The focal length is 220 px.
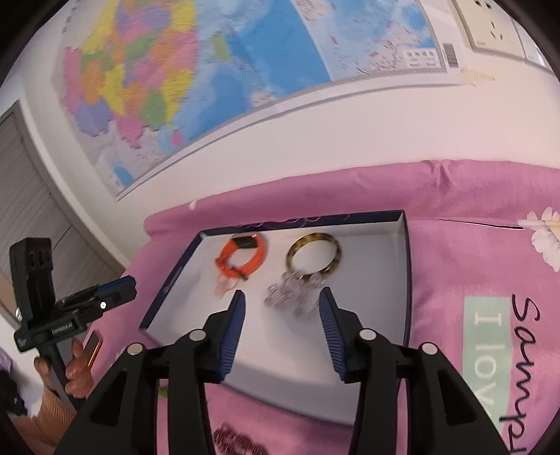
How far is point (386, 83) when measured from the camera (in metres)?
0.162

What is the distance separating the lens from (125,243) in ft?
3.134

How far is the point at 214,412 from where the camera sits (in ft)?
0.483

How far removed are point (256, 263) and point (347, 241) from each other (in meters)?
0.107

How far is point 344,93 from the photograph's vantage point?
190 mm

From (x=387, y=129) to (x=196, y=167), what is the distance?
1.056ft

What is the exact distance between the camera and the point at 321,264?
0.220 meters

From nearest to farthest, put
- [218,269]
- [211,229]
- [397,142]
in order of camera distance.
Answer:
[397,142]
[218,269]
[211,229]

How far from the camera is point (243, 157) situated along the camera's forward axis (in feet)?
1.017

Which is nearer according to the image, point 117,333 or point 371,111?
point 371,111

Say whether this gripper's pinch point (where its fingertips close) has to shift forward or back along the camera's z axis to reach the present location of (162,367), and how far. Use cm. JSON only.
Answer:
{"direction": "back", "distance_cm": 6.7}

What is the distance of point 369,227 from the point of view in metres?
0.210

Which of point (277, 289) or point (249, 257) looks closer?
point (277, 289)

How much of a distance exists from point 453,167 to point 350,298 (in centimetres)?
19.6

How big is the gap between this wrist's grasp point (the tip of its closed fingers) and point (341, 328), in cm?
5.2

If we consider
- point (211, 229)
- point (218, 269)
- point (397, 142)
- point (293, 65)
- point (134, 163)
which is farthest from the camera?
point (134, 163)

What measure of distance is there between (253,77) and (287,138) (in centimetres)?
9.6

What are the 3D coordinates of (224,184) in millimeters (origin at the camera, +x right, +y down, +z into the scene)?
(-101, -105, 367)

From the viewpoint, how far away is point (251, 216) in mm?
356

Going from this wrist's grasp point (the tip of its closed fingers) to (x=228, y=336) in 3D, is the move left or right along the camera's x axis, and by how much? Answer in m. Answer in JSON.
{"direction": "left", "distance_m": 0.023}

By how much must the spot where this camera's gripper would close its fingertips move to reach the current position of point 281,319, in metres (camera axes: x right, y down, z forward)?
(-0.001, 0.037, 0.067)

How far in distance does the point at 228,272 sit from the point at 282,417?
0.175 meters

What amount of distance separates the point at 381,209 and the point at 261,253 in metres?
0.161

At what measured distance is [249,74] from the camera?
0.670 feet

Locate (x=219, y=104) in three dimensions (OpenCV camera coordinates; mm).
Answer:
(-87, -195, 249)

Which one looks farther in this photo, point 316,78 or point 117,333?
point 117,333

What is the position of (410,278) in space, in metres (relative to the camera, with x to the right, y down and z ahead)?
(0.095, 0.027, 0.137)
